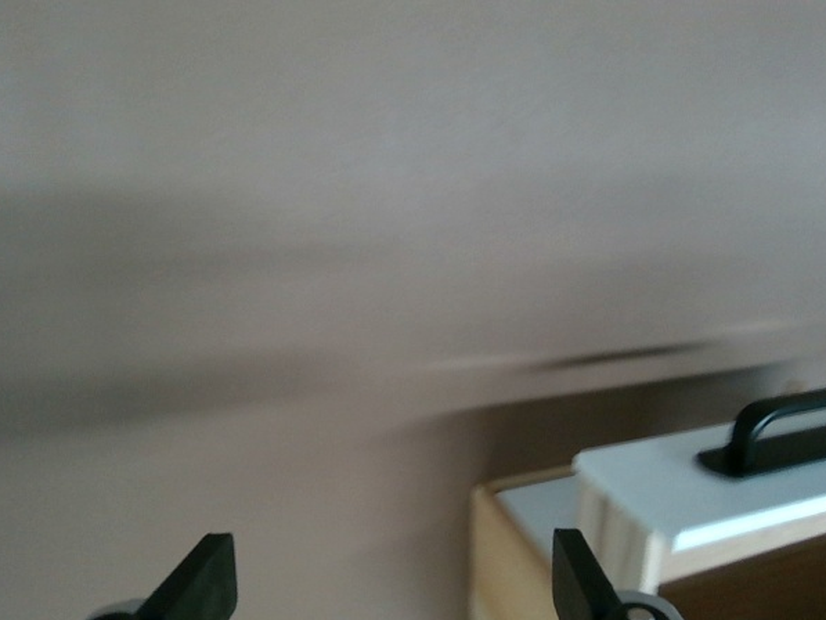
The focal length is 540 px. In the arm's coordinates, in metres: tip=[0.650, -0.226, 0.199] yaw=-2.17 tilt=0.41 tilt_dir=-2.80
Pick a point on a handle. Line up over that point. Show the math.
Handle: pixel (803, 446)
Going straight down, the gripper lands at: (310, 340)
Offset right in the picture ≈ 0.226 m
Offset up in the picture ≈ -0.032 m
Picture right, in the arm's axes = (cos(yaw), sin(yaw)) = (cos(-2.17), sin(-2.17)) = (-0.564, -0.826)
Picture up, in the arm's axes = (-sin(yaw), cos(yaw)) = (0.826, -0.564)
Move = offset right × picture right + offset up × picture up = 0.226 × (-0.564, -0.826) + (-0.032) × (0.826, -0.564) = (-0.154, -0.169) m
Target = tip + move = (0.650, -0.226) + (-0.154, -0.169) = (0.496, -0.395) m
Length of the move = √((-0.154)² + (-0.169)²) = 0.229 m
Lined up to begin with (within 0.02 m)? 0.229 ≥ 0.02, so no
